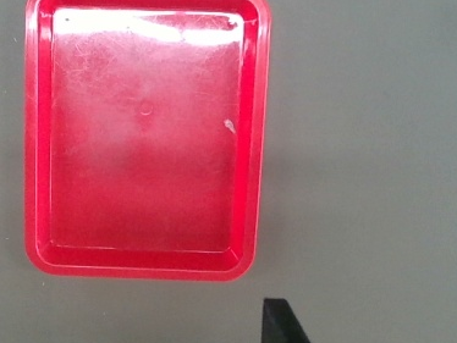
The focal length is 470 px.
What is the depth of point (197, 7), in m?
0.529
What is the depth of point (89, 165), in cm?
55.9
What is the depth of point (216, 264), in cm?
55.3
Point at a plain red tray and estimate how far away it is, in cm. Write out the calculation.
Position in the image: (143, 148)
Edges: (25, 126), (262, 134)
Span in the image = √((262 − 25)² + (134 − 126)²) = 237 px
True span ≈ 26.4 cm
Distance from the camera = focal length × true span ÷ span in the image = 470 × 26.4 ÷ 237 = 52.4 cm
